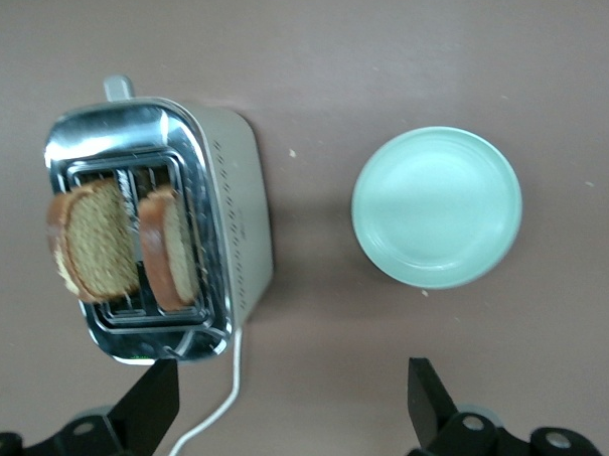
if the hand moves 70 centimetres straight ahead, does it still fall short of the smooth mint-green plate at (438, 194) no
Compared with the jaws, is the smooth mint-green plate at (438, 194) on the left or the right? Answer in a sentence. For alignment with the smooth mint-green plate at (438, 194), the direction of travel is right.
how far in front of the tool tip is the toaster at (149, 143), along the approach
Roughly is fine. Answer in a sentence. The fingertips would come level with the toaster at (149, 143) after a forward move of 17 centimetres.
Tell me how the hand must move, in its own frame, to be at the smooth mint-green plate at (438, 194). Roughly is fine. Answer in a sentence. The gripper should go 16 centimetres right, 6 centimetres up and 33 centimetres forward.
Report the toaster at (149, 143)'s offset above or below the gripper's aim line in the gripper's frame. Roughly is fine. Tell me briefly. Go 11 centimetres up.
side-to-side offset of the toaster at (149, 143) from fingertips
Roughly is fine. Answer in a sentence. With respect to the gripper tips, the lateral displacement of the toaster at (149, 143) is 13 centimetres left.
